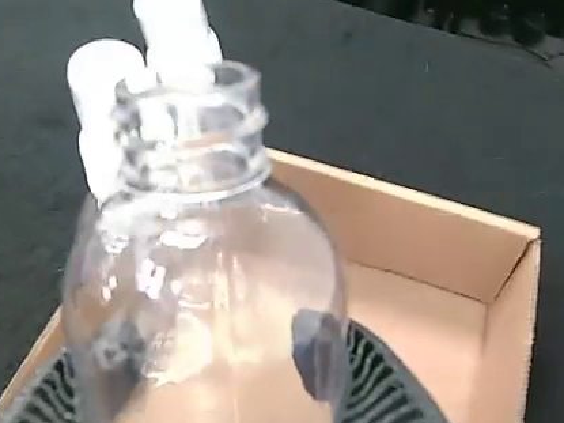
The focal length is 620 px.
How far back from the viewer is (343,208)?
26.8 cm

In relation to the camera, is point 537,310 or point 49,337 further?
point 537,310

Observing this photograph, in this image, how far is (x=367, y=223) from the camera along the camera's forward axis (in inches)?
10.57

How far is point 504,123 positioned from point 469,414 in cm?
19.0

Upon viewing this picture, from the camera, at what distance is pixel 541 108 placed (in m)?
0.379

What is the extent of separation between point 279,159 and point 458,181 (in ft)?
0.401

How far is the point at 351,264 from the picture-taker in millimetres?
290

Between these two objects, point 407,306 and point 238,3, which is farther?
point 238,3

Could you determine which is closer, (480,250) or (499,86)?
(480,250)

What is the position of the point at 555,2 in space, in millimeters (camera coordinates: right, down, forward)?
(720, -550, 1708)

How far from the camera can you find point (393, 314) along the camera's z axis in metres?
0.272

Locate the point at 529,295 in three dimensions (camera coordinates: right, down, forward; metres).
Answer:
(0.091, 0.031, 0.232)

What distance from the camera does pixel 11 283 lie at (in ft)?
0.931

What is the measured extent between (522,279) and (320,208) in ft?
0.284

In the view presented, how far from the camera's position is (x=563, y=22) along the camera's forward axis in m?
1.717

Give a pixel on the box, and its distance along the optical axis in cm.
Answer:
[510, 325], 24.0 cm

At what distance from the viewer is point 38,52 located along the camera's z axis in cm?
39.8

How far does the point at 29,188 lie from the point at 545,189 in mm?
274
